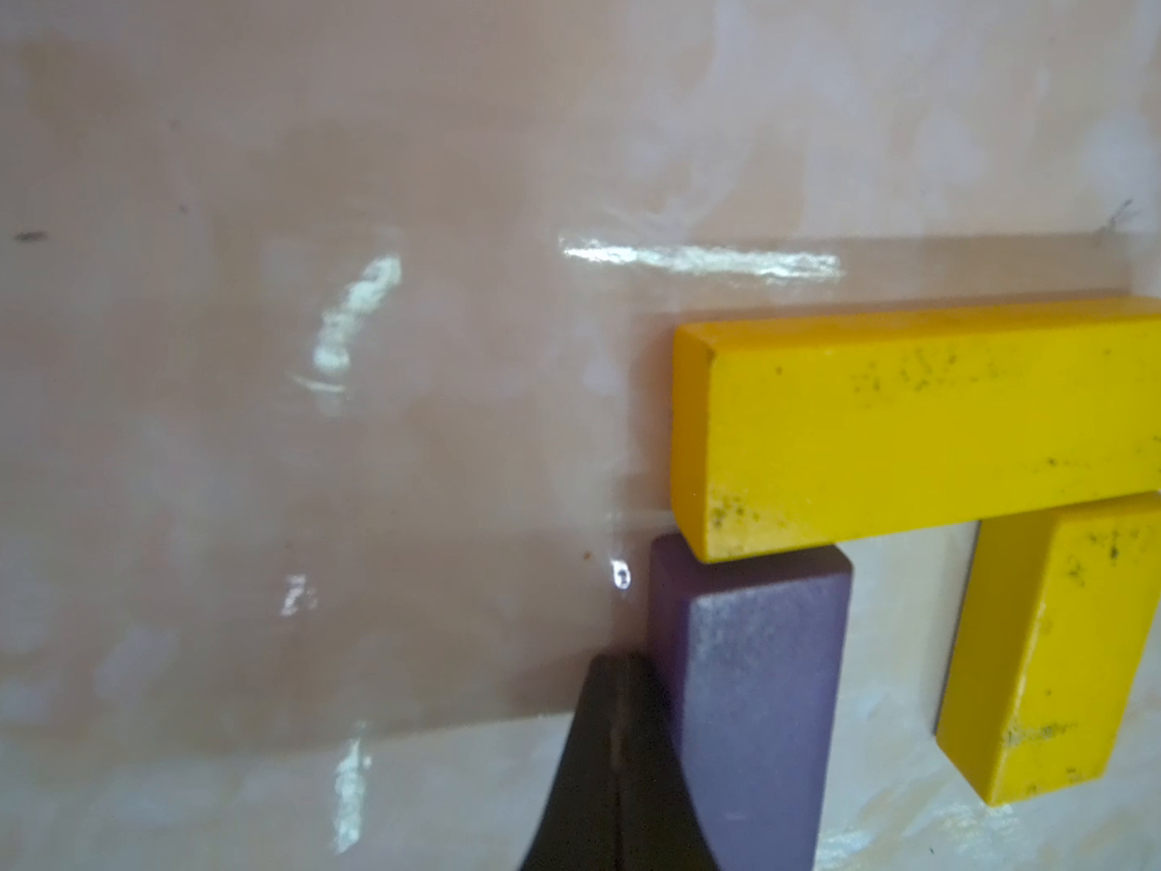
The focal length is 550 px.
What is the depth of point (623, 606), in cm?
9.2
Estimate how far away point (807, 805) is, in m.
0.092
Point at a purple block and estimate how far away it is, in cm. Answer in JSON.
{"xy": [747, 621], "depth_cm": 8.0}
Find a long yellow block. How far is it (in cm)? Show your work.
Location: (1071, 567)
Endpoints: (997, 804), (1087, 503)
Apparent size = √((1087 − 997)² + (804 − 503)²) = 314 px
Physical size ≈ 5.9 cm
Distance = focal length × physical size ÷ apparent size = 550 × 5.9 ÷ 314 = 10.3 cm
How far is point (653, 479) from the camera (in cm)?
8.8
